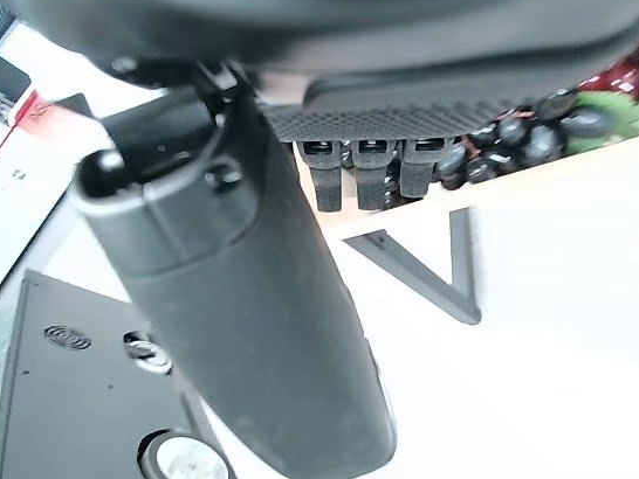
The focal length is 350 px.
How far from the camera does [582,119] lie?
0.663 ft

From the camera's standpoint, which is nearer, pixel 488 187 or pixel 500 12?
pixel 500 12

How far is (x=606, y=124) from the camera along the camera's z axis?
19.6 cm

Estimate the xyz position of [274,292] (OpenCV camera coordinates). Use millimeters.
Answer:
(-8, 9, 59)

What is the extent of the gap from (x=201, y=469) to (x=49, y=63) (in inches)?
32.54

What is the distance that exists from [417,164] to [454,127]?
0.065 meters

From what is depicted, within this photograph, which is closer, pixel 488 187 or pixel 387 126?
pixel 387 126

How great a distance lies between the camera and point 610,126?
0.642ft

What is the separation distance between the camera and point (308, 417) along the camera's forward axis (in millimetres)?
73

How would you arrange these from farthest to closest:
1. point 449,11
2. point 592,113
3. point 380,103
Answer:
point 592,113
point 380,103
point 449,11

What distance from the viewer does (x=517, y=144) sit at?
223 mm

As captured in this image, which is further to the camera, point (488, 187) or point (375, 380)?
point (488, 187)

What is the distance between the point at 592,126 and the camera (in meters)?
0.200

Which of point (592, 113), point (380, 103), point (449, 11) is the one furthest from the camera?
point (592, 113)

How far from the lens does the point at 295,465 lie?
0.079 m

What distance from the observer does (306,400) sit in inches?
2.77

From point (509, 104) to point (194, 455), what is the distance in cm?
85.9

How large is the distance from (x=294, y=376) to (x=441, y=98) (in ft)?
0.187

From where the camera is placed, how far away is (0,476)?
0.487 meters

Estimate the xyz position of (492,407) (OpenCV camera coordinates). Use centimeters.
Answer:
(24.0, 23.4, 48.7)

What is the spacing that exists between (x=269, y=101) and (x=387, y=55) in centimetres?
2.5

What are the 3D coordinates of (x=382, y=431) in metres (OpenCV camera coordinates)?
(0.015, 0.047, 0.085)
